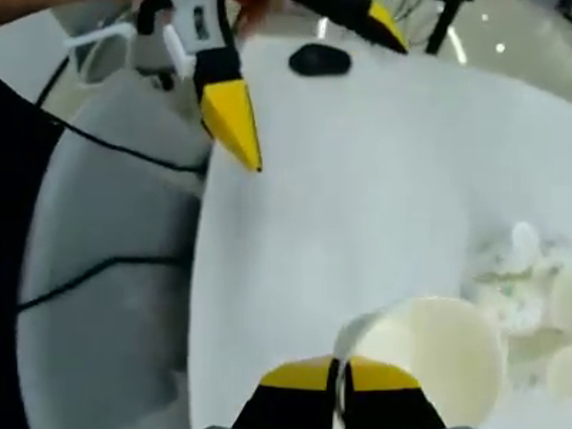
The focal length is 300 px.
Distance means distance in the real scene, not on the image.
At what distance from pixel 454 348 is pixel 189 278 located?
0.33 m

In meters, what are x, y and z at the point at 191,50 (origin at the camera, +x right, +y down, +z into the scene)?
(-0.051, -0.083, 0.134)

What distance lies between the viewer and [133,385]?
0.27m

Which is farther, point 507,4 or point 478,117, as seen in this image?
point 507,4

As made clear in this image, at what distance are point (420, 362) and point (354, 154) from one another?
12.65 inches

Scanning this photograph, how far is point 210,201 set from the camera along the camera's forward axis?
0.36m

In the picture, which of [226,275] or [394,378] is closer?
[394,378]

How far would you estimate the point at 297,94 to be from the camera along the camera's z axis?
1.399 ft

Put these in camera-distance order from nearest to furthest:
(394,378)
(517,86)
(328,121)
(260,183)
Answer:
(394,378) < (260,183) < (328,121) < (517,86)

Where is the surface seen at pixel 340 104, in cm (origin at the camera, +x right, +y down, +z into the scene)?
(7.6, -16.2, 41.9)

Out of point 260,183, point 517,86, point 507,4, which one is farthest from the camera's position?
point 507,4

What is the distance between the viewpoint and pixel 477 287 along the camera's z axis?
0.28 metres

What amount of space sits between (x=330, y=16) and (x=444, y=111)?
0.32m

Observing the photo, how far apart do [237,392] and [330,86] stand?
0.43 meters

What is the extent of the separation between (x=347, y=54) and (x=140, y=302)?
461mm

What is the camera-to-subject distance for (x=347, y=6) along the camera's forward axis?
0.18 metres

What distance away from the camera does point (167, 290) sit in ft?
1.10

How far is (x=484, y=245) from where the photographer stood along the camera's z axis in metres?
0.30

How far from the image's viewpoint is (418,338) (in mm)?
101

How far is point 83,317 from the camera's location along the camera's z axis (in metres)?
0.23

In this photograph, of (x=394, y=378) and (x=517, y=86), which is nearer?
(x=394, y=378)

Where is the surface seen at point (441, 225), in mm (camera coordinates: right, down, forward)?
(195, 14, 345)

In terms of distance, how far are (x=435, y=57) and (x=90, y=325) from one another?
672 millimetres
